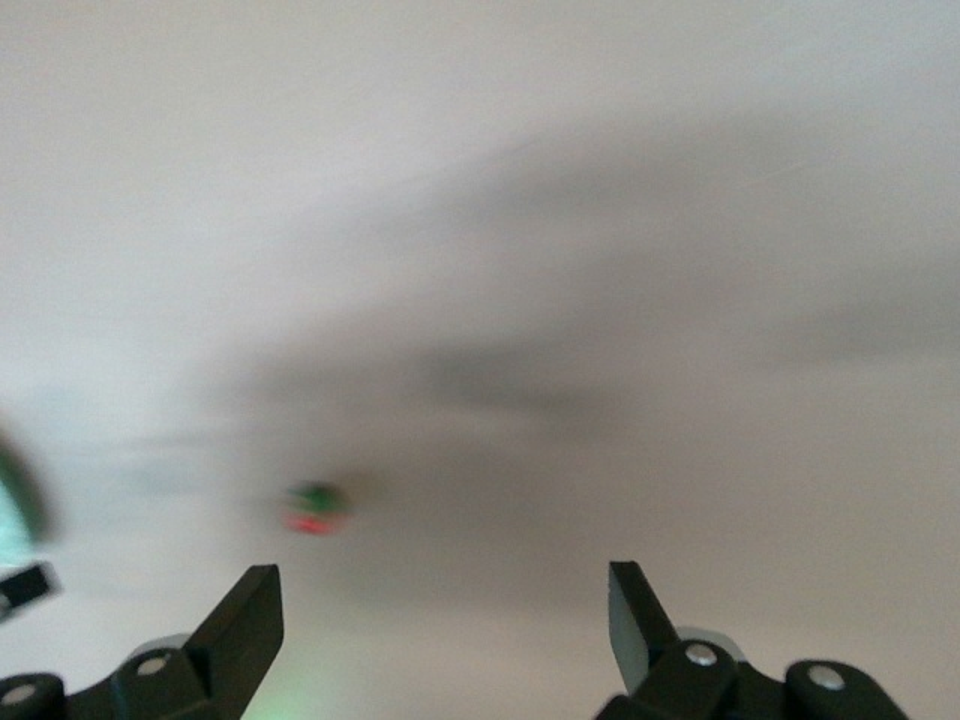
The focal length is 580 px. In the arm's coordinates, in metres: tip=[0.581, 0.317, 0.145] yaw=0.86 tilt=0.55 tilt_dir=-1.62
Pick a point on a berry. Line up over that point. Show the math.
Berry: at (318, 507)
Spot straight below the gripper: (591, 364)
Offset right in the picture ≈ -0.186 m
Offset up in the picture ≈ -0.147 m
Picture right, in the arm's axes = (cos(yaw), sin(yaw)) = (cos(0.86), sin(0.86)) = (0.652, 0.758)
Picture up, in the arm's axes = (-sin(yaw), cos(yaw)) = (-0.758, 0.652)
Move = offset right × picture right + offset up × picture up = -0.186 × (0.652, 0.758) + (-0.147) × (-0.758, 0.652) = (-0.010, -0.237) m
New position = tip + move = (0.581, 0.317) + (-0.010, -0.237) = (0.571, 0.080) m
Length of the move = √((-0.010)² + (-0.237)²) = 0.237 m
Lined up before the move (within 0.02 m)? 0.237 ≥ 0.02, so no
